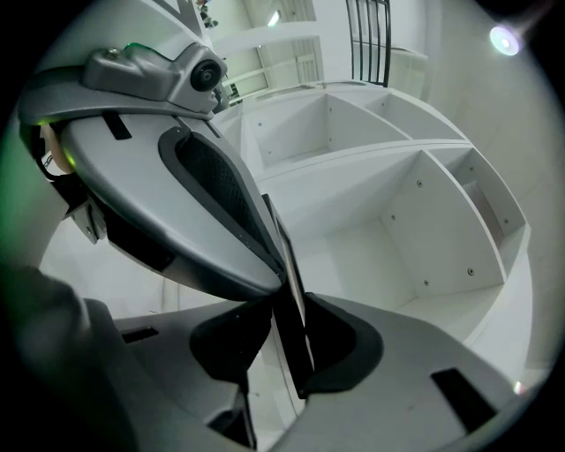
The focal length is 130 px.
What's the depth to pixel (328, 209)? Report lengths in m.

around 0.270 m

How far back from the lens is pixel (339, 294)? Report lengths in m.

around 0.310 m

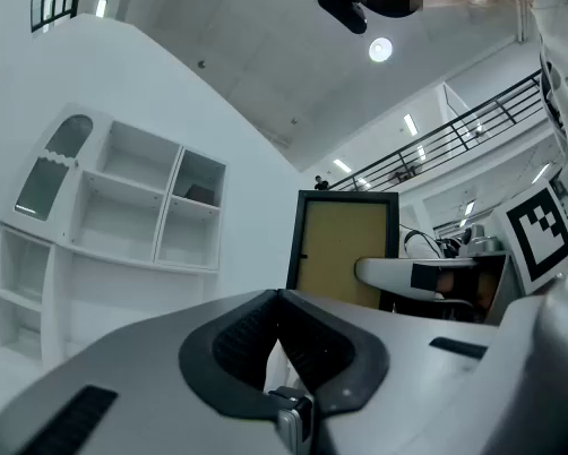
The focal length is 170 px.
What's the depth to pixel (164, 151)? Report lengths in m.

around 0.822 m

How far back from the lens is pixel (226, 159)? Report lengths in m.

around 1.362 m

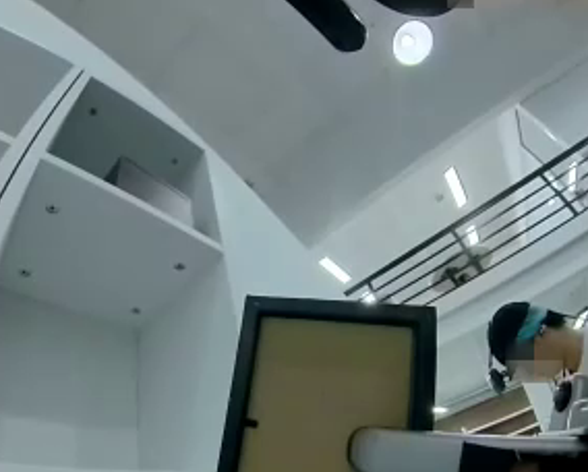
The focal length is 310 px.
What's the depth to pixel (255, 222)? Report lengths in m.

around 1.505 m

How far back from the lens is pixel (90, 268)? Report lengths in m.

around 0.386 m

